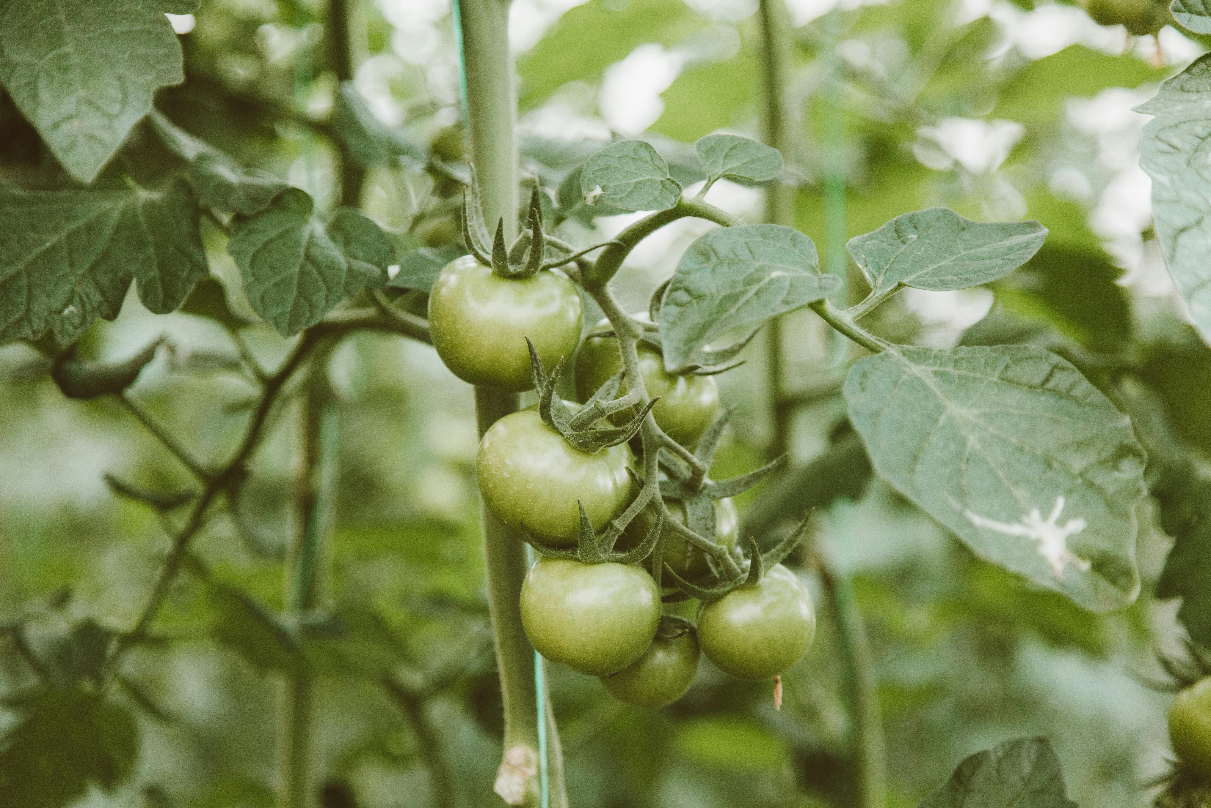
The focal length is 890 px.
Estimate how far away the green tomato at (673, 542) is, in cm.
41.5
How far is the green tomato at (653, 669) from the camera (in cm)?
40.3
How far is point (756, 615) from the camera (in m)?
0.387
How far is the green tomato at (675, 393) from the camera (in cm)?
41.9
